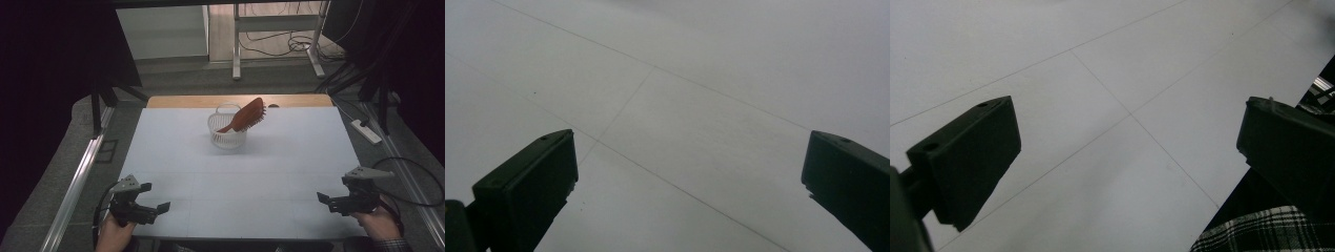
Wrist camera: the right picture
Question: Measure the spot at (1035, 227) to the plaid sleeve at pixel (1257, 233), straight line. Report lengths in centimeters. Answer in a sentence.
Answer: As the crow flies, the spot at (1035, 227) to the plaid sleeve at pixel (1257, 233) is 16.7 cm.

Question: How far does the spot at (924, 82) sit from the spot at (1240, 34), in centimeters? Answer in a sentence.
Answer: Between the spot at (1240, 34) and the spot at (924, 82), the distance is 36.7 cm.

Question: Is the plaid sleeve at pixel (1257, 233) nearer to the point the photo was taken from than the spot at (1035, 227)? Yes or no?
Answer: No

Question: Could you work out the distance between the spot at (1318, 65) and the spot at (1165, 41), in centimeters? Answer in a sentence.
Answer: Going straight from the spot at (1318, 65) to the spot at (1165, 41) covers 23.5 cm.

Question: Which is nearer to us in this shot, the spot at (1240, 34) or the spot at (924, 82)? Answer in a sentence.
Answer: Checking the spot at (1240, 34) against the spot at (924, 82), the one with less depth is the spot at (924, 82).

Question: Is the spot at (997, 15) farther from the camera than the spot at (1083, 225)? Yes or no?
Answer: Yes

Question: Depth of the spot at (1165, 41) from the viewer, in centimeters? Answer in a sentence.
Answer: The range from the camera to the spot at (1165, 41) is 27.2 cm.

